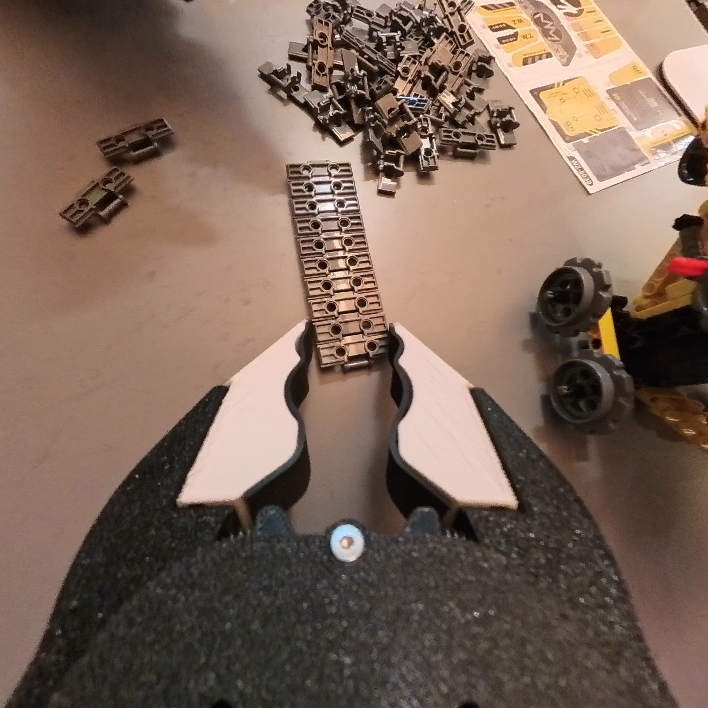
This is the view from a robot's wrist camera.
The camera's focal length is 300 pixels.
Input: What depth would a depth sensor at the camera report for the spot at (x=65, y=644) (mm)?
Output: 44 mm
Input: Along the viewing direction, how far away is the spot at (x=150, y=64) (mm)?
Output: 183 mm
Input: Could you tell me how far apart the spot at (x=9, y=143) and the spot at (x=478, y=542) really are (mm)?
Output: 276 mm
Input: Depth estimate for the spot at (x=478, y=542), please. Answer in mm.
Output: 56 mm
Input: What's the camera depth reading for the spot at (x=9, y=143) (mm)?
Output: 159 mm
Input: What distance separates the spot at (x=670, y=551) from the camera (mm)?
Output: 150 mm
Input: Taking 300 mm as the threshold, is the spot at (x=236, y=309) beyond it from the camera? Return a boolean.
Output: False
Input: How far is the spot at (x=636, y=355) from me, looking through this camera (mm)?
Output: 146 mm
